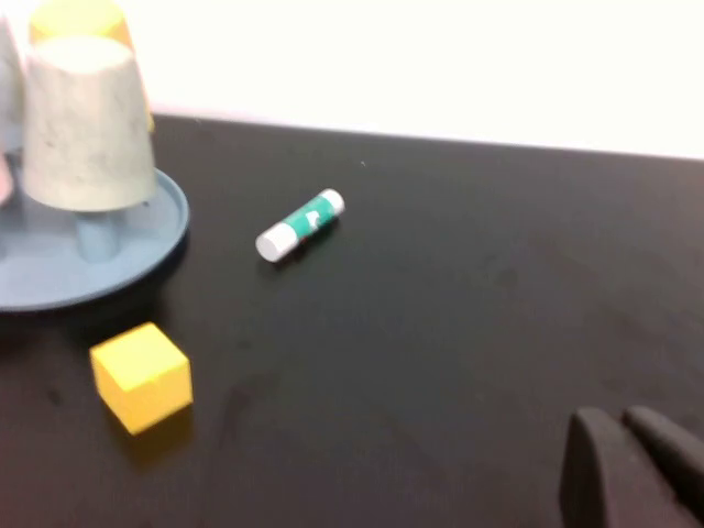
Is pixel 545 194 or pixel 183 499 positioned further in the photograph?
pixel 545 194

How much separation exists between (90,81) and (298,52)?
296 millimetres

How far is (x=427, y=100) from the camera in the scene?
64.7 cm

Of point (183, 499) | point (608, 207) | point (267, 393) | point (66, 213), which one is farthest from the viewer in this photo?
point (608, 207)

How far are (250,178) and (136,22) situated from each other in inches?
7.72

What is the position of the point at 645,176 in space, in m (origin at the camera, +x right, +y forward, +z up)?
(0.280, 0.623, 0.088)

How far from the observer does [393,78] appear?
0.635m

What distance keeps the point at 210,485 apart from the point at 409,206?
298mm

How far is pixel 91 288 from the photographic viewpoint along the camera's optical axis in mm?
428

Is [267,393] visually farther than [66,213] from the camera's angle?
No

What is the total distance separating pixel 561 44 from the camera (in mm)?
608

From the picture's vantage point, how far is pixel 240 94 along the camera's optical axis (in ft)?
2.140

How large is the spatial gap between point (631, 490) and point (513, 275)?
0.411m

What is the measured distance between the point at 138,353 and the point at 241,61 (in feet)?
1.230

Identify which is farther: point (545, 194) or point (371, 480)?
point (545, 194)

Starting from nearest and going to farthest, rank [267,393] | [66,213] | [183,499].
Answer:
[183,499] < [267,393] < [66,213]

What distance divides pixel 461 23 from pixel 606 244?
0.237 meters

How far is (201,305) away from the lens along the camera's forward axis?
0.432 m

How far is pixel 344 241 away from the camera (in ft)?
1.648

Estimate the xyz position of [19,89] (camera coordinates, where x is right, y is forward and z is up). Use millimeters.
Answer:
(-214, 444, 120)

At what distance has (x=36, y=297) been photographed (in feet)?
1.368

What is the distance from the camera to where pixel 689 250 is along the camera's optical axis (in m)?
0.534

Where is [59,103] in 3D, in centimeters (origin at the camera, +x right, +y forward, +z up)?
(-15.4, 36.6, 9.1)
